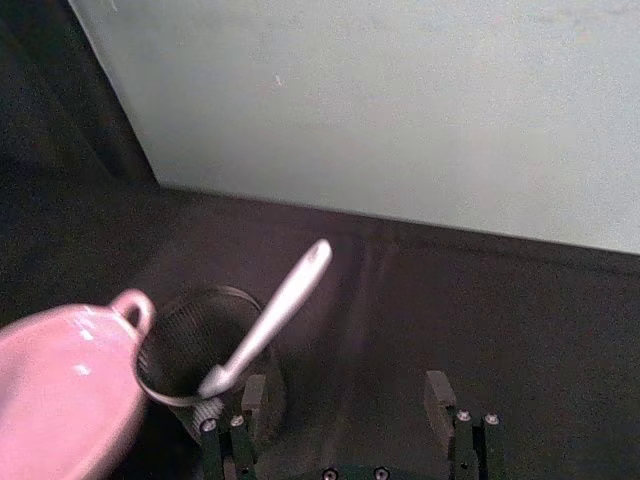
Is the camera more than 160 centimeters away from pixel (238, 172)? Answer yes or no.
no

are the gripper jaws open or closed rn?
The gripper jaws are open.

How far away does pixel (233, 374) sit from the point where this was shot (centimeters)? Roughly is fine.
about 24 centimeters

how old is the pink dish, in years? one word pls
Unknown

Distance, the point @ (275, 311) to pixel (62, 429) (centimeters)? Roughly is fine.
about 25 centimeters

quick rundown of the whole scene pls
A glossy pink dish with a loop handle sits at the lower left, next to a black mesh cup with a pale-handled utensil angled over it. They're on a dark cloth surface with a plain light grey panel behind. Two dark gripper fingers show at the bottom edge.

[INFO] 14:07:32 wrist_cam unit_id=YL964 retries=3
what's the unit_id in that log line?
unit_id is YL964

